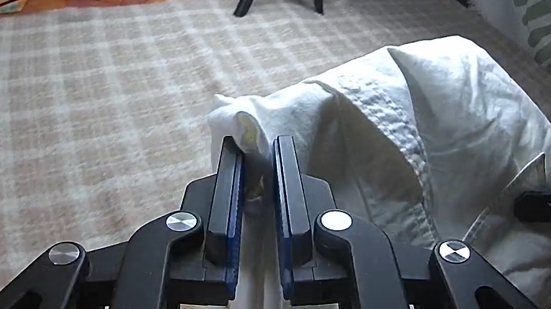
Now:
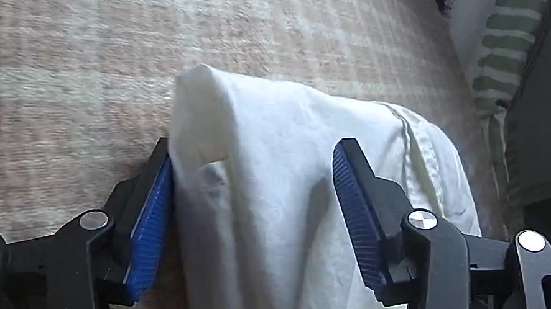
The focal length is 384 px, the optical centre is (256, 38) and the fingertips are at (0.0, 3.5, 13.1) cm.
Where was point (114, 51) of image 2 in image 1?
[155, 158]
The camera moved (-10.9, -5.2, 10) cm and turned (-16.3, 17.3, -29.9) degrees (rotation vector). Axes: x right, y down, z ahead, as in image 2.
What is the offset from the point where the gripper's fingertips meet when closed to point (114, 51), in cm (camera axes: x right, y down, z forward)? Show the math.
In image 1: (155, 158)
Lens distortion: too large to triangulate
Depth ≈ 12.7 cm
Right of the camera ≈ -5.0 cm
Down from the camera ≈ 0.4 cm
From the fingertips = (right, down, depth) - fingertips = (-5.0, 0.4, 12.7) - (0.0, 3.5, 13.1) = (-5.0, -3.1, -0.4) cm
Between the fingers? no
